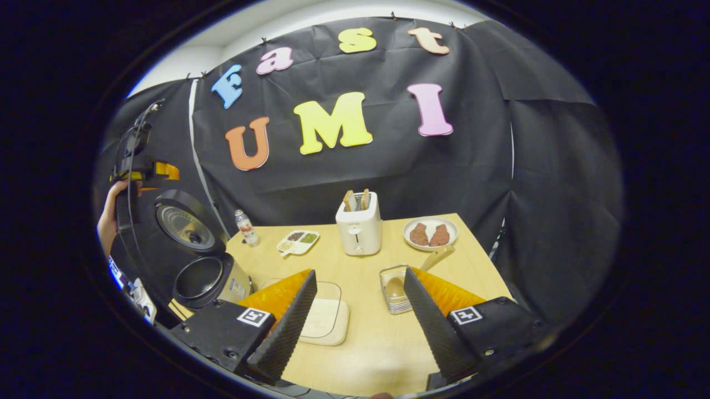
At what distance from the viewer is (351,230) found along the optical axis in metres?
0.522

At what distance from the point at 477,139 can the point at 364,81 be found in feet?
2.092

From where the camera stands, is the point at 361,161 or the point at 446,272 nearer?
the point at 446,272

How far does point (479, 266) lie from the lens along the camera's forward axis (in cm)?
39.5

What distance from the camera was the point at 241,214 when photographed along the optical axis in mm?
663

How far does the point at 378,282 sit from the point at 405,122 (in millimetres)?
736

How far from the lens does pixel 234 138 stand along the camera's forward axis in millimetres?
771

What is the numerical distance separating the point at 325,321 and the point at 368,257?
0.279m

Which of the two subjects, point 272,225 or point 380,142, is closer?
point 380,142

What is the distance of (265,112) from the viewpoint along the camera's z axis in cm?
73.1

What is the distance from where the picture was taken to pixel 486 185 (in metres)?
0.746

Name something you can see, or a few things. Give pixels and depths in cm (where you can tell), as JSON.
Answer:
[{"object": "wire chopstick holder", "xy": [391, 286]}, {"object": "small bottle", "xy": [244, 227], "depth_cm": 66.5}, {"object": "white toaster", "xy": [360, 224], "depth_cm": 51.4}, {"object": "rice cooker", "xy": [204, 276]}, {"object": "divided dish", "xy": [298, 241], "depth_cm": 69.2}, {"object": "wooden spoon", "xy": [436, 258]}]

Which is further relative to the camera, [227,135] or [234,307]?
[227,135]

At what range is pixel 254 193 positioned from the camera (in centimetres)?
89.4

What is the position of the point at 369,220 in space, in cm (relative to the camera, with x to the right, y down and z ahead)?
(3.3, 5.6, 51.1)

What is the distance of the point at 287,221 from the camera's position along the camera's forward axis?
94.8cm

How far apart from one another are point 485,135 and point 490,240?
2.274 ft

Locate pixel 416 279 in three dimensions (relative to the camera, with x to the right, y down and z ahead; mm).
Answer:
(42, 63, 116)
